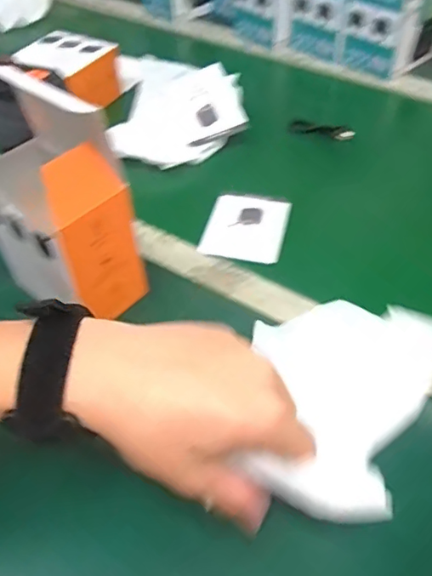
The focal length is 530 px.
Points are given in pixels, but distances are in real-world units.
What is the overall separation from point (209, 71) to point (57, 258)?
379 mm

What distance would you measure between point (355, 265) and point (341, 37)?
0.321 m

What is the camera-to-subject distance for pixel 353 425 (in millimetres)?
323

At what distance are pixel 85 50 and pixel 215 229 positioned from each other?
32.1 cm

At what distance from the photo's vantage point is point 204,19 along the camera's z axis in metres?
0.905

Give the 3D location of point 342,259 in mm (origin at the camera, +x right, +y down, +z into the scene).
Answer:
(183, -41, 766)

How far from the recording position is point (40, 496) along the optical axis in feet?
1.252

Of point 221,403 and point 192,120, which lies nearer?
point 221,403

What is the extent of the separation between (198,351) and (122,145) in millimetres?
383

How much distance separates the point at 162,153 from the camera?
0.589 m

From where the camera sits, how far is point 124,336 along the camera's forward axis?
0.254 metres

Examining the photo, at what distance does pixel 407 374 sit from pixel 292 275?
1.483 feet

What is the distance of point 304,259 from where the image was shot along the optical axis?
0.778 meters

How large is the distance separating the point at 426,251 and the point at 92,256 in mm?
514

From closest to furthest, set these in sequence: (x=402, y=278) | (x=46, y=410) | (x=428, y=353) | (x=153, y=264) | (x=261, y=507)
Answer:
(x=46, y=410) < (x=261, y=507) < (x=428, y=353) < (x=153, y=264) < (x=402, y=278)

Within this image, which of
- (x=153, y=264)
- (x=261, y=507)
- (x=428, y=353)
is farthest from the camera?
(x=153, y=264)

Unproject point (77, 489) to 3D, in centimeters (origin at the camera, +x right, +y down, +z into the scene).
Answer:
(-9.8, 14.4, 38.1)

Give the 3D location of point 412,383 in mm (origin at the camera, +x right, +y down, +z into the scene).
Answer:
(124, 60, 328)

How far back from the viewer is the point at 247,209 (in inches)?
21.45

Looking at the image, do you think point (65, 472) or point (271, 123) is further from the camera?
point (271, 123)

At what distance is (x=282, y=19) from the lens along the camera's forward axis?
0.773 m

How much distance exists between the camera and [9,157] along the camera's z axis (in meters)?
0.378

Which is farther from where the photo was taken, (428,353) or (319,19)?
(319,19)
